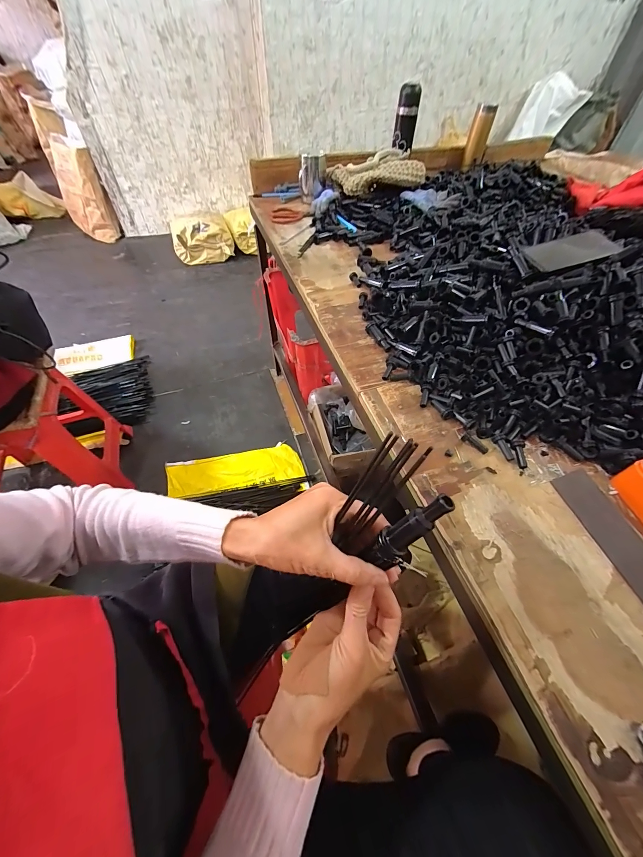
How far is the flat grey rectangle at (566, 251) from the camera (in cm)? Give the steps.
Endpoints: (529, 263), (611, 240)
Physical span: about 15.0 cm
Span in pixels = sqrt((611 - 529)^2 + (263 - 240)^2) = 85 px
Focal length: about 320 px
Depth = focal length * physical span / span in pixels = 320 * 15.0 / 85 = 56.5 cm
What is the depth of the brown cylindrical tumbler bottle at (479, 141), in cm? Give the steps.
Endpoints: (487, 104), (466, 170)
Physical span: about 23.3 cm
Span in pixels = sqrt((487 - 466)^2 + (170 - 104)^2) = 69 px
Depth = focal length * physical span / span in pixels = 320 * 23.3 / 69 = 108.1 cm
